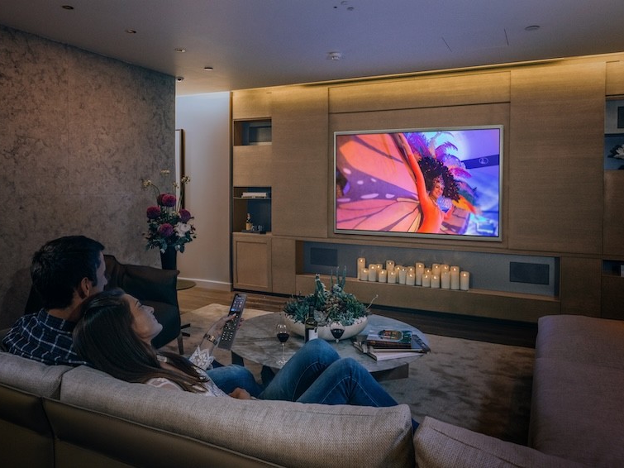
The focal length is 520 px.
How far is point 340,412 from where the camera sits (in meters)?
1.18

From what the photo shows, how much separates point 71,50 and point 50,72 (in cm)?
31

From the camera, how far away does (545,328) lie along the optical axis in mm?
3267

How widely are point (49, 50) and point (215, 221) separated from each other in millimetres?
3113

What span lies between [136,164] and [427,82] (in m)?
3.07

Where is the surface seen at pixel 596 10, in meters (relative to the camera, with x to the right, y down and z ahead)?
(1.82, -1.43, 3.37)

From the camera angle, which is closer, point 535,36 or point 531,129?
point 535,36

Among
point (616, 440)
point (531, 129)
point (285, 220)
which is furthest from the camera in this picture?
point (285, 220)

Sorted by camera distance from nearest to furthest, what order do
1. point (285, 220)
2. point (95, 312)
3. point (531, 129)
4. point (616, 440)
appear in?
point (95, 312) → point (616, 440) → point (531, 129) → point (285, 220)

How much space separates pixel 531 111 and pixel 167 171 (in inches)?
143

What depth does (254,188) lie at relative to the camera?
665cm

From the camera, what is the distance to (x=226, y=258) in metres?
6.72

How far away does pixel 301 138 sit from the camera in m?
6.03

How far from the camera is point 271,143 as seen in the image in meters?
6.23

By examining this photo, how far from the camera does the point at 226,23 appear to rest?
365 cm

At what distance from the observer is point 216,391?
1707 mm

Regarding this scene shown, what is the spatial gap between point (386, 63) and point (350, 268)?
7.86 ft

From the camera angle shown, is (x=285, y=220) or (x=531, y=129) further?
(x=285, y=220)

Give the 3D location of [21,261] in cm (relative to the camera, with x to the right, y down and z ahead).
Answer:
(-224, 21, 391)

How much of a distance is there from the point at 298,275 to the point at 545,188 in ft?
9.22

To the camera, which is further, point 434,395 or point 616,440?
point 434,395

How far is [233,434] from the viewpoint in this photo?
1.16 meters

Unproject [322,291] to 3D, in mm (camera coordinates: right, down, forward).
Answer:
(69, 375, 3372)
